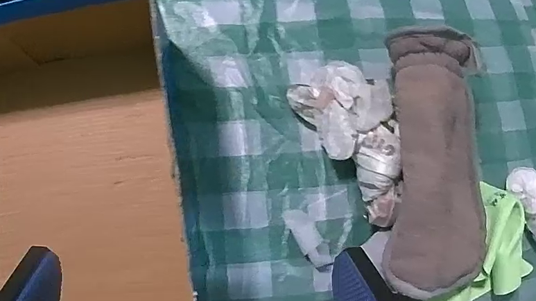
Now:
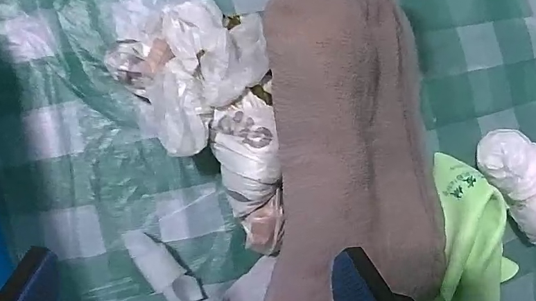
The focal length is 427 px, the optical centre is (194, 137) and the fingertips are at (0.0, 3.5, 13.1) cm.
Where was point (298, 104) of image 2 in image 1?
[415, 130]
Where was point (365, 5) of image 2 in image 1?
[450, 79]
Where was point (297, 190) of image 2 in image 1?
[408, 182]
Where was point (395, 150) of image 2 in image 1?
[461, 167]
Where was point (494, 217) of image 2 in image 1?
[516, 220]
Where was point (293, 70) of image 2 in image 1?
[411, 110]
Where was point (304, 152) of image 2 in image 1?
[416, 157]
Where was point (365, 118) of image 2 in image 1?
[447, 143]
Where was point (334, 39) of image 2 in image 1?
[435, 95]
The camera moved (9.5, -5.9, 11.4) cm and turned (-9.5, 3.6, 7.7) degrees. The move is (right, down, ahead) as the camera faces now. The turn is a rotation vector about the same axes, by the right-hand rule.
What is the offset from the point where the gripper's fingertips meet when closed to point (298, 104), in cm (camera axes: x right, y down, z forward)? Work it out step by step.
Same point in image 1: (415, 130)
Lens distortion: too large to triangulate
Estimated depth: about 16.7 cm
Right of the camera = (x - centre x) * depth / focal length = (298 - 194) * 16.7 / 427 = 4.1 cm
Down from the camera = (y - centre y) * depth / focal length = (104 - 137) * 16.7 / 427 = -1.3 cm
From the fingertips = (right, down, depth) - fingertips = (4.1, -1.3, 16.7) - (0.0, 3.5, 13.1) = (4.1, -4.8, 3.6) cm
Is that point where the fingertips would close? no
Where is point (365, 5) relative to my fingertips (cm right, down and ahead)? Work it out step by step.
Same point in image 1: (450, 79)
Lens distortion: too large to triangulate
Estimated depth: about 16.9 cm
Right of the camera: about 7.4 cm
Down from the camera: about -5.8 cm
From the fingertips = (right, down, depth) - fingertips = (7.4, -5.8, 16.9) - (0.0, 3.5, 13.1) = (7.4, -9.3, 3.8) cm
Is that point where the fingertips would close? no
